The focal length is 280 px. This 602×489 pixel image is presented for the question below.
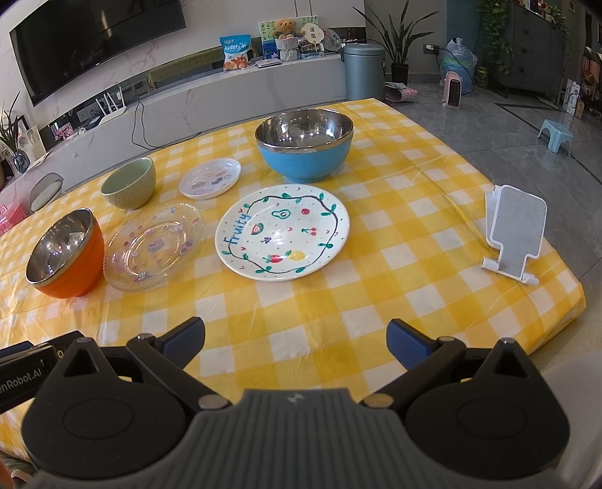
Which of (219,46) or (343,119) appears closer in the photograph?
(343,119)

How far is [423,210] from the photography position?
313 millimetres

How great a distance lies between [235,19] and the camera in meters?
1.298

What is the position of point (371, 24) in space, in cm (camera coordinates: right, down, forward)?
(52.5, -161.7, 145.5)

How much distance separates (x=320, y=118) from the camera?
0.369m

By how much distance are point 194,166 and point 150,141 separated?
1.403 meters

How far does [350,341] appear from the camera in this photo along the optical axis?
223 mm

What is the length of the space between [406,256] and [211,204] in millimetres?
259

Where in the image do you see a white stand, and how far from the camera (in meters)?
(516, 233), 0.229 meters

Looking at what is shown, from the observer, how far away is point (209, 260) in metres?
0.302

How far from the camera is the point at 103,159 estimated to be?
4.841 feet

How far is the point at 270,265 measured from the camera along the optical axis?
28.1 cm

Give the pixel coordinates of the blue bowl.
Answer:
(305, 145)

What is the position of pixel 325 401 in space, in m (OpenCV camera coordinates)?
(0.006, 0.032, 0.056)

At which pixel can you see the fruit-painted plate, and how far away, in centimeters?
(283, 232), 30.9 centimeters

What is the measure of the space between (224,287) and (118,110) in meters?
1.854

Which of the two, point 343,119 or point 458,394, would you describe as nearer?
point 458,394

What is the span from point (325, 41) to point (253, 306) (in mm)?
1889

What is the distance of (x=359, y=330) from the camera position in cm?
22.8

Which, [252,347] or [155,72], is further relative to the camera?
[155,72]
